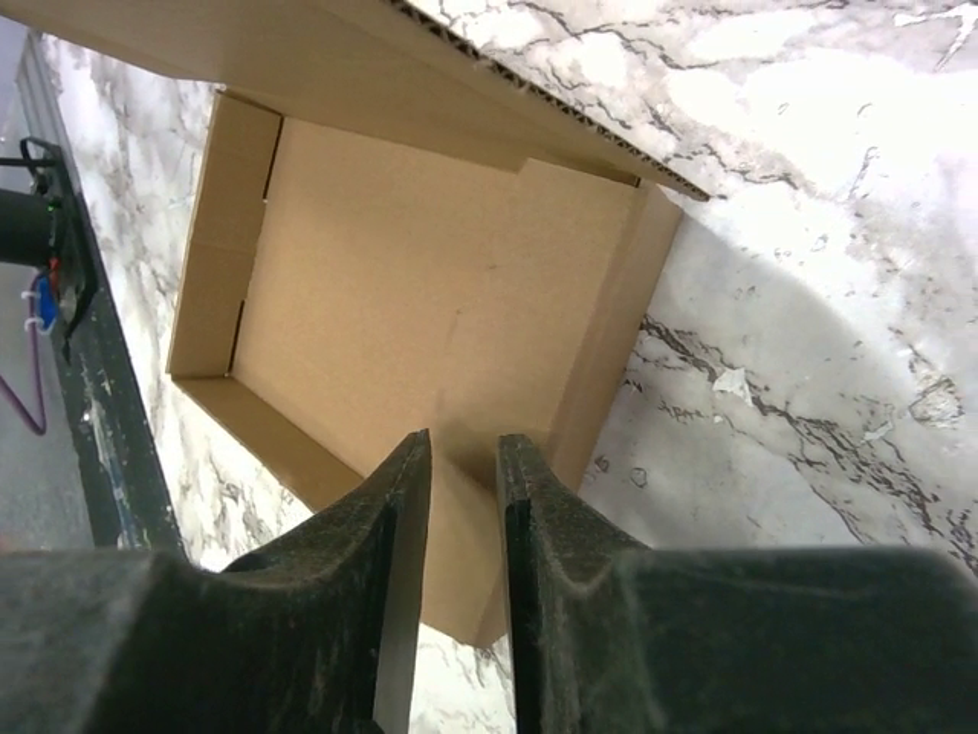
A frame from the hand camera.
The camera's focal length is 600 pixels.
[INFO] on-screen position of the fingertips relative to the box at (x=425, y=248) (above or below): Below
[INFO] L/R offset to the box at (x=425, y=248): Left by 1.7 cm
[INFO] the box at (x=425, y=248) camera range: 23.0 cm
